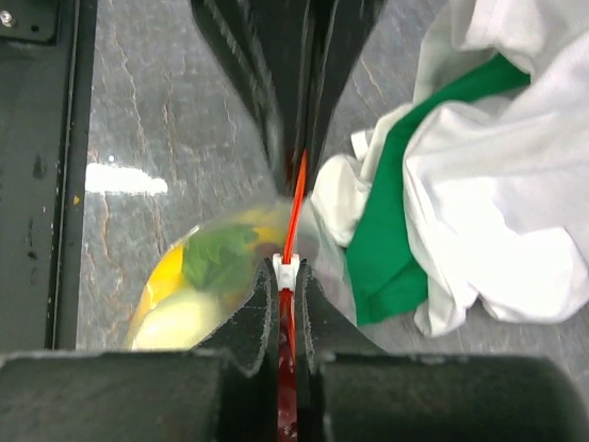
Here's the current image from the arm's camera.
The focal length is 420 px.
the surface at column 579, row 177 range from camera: 282mm
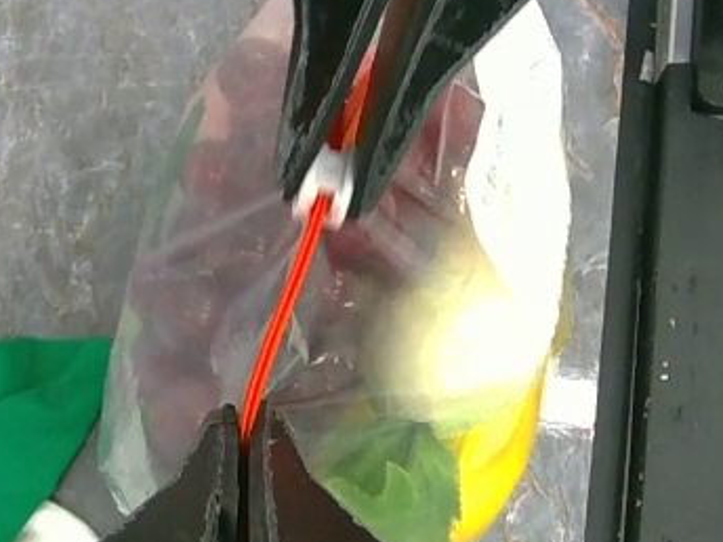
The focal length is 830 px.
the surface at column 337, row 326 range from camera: 198mm
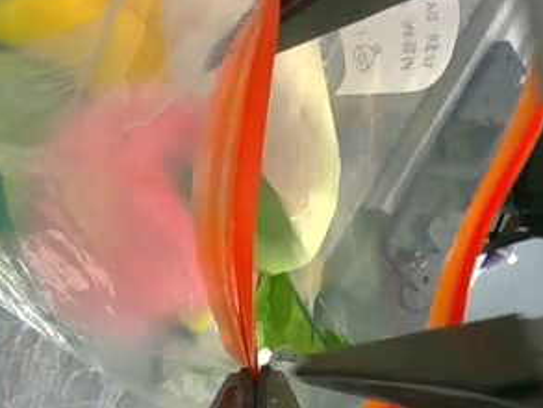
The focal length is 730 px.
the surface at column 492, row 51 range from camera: 576mm
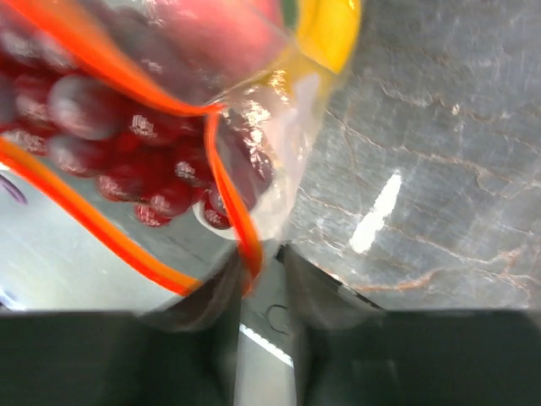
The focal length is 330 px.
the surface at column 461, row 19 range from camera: 217mm
